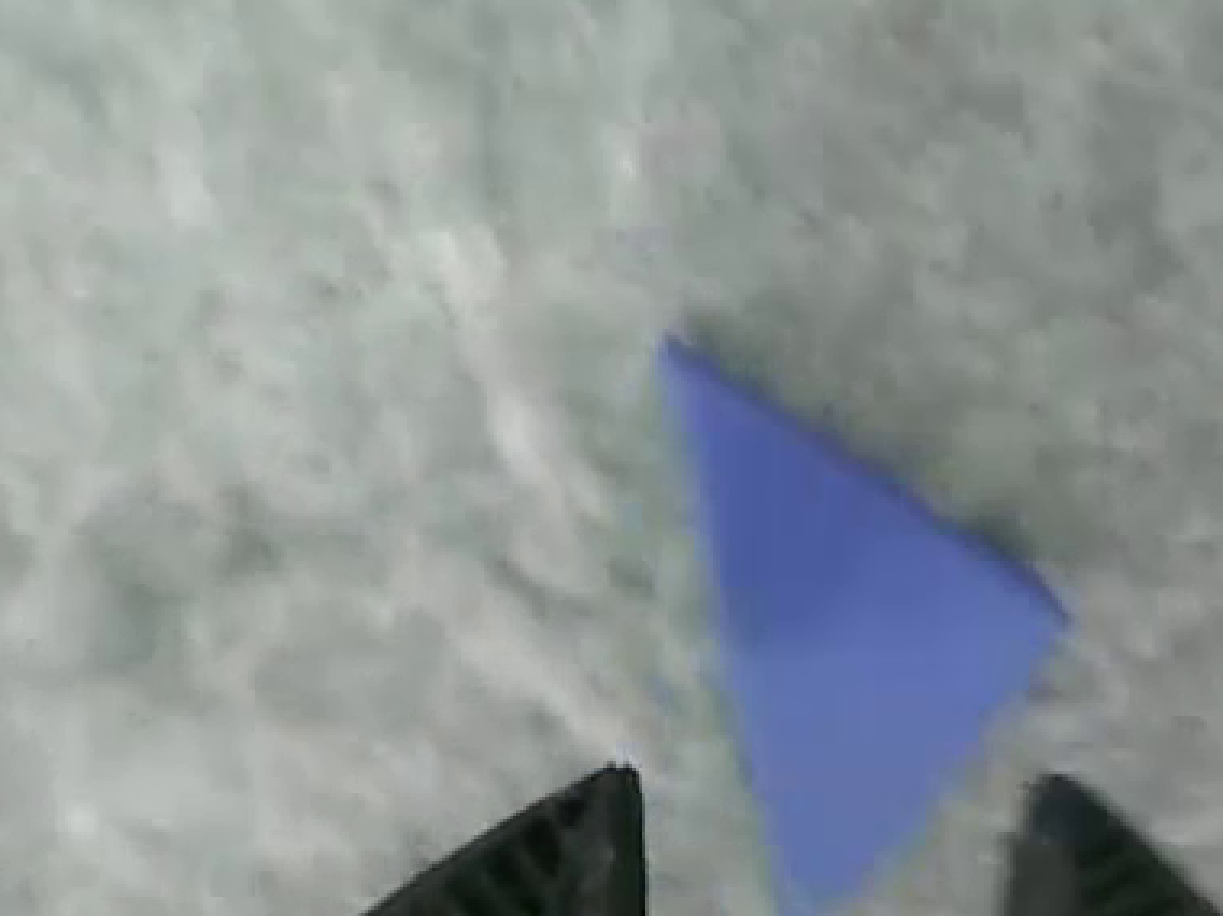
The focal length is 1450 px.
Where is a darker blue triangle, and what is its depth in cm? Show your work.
Location: (847, 604)
Endpoints: (719, 642), (1038, 572)
Apparent size = √((1038 − 719)² + (642 − 572)²) = 327 px
Actual size ≈ 3.3 cm
Depth = focal length × actual size ÷ apparent size = 1450 × 3.3 ÷ 327 = 14.6 cm
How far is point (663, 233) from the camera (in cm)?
13.7
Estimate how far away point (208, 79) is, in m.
0.133
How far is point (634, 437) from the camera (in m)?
0.144
